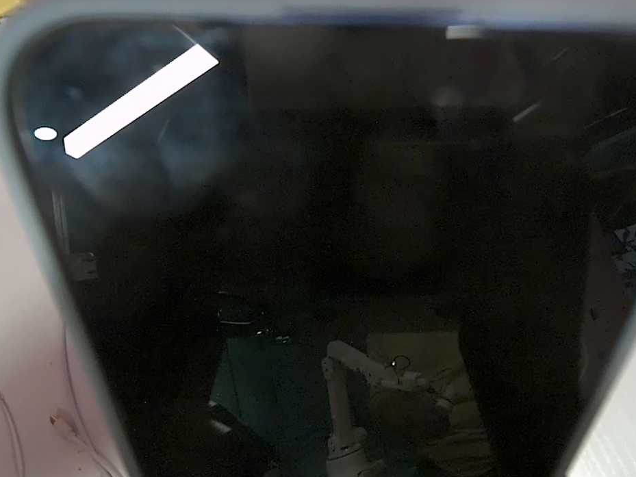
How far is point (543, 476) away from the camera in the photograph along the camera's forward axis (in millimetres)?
83

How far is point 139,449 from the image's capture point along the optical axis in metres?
0.082

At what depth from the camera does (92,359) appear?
7.5 cm

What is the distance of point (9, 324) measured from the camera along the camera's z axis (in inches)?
15.43

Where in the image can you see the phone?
(352, 259)
